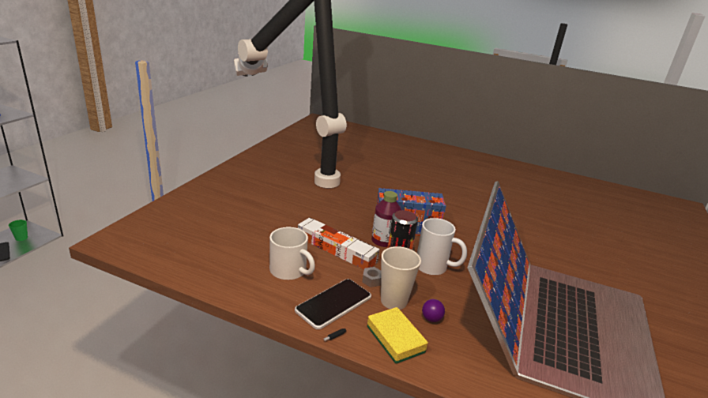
From the lens, the bottle at 384,219 is about 43 inches away.
In camera coordinates, the box at 340,244 has a depth of 41 inches.
Of the sponge at 397,335 and the surface at 198,389, the camera is closer to the sponge at 397,335.
